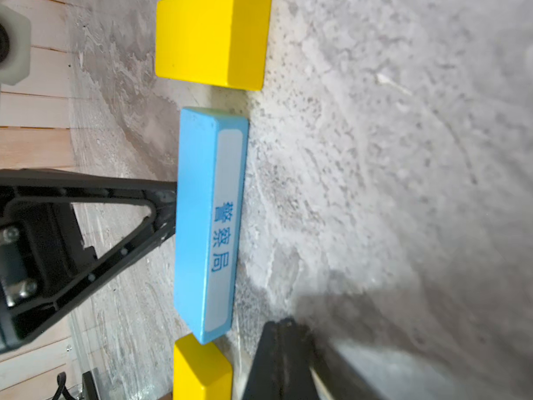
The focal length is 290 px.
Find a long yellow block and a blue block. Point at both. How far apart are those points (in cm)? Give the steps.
Long yellow block: pixel (212, 21), depth ≈ 9.3 cm
Blue block: pixel (212, 132), depth ≈ 9.8 cm
Difference across the image ≈ 3.2 cm
Depth difference = 9.8 − 9.3 = 0.5 cm
Distance = √(difference across the image² + depth difference²) = √(3.2² + 0.5²) = 3.2 cm
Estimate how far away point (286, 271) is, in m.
0.099
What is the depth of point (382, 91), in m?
0.069
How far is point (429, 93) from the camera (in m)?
0.061
